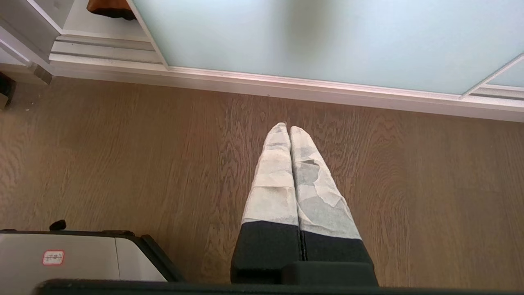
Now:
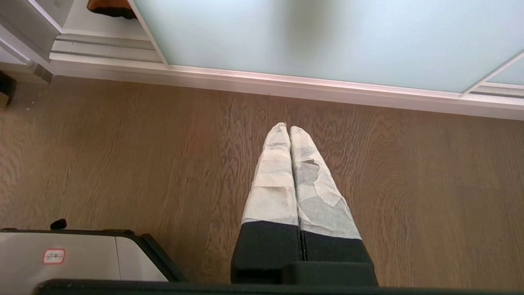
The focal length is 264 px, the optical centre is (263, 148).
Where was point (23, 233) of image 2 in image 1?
[22, 235]
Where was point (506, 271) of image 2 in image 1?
[506, 273]
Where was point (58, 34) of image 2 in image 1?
[58, 35]
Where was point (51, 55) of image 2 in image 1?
[51, 56]
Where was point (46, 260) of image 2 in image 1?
[45, 262]
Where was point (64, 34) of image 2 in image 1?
[63, 35]
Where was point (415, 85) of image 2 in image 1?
[415, 87]
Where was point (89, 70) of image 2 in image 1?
[88, 71]
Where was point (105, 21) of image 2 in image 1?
[105, 22]
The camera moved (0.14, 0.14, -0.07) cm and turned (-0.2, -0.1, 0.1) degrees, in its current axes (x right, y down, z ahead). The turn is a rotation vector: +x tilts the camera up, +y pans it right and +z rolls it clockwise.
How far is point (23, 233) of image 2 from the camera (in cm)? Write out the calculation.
Same point in image 1: (22, 235)
Lens distortion: small
Corrected for the turn = (22, 235) rotated by (0.2, 0.1, -0.1) degrees = (23, 234)
Parallax in y = 234 - 233 = 1 px, too small to triangulate
Estimated depth ~ 44.0 cm
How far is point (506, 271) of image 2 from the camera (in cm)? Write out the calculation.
Same point in image 1: (506, 273)
Lens distortion: small
Corrected for the turn = (506, 273) rotated by (0.2, 0.1, -0.1) degrees = (507, 272)
Parallax in x = 507 - 506 = 1 px, too small to triangulate
Estimated depth ~ 72.6 cm
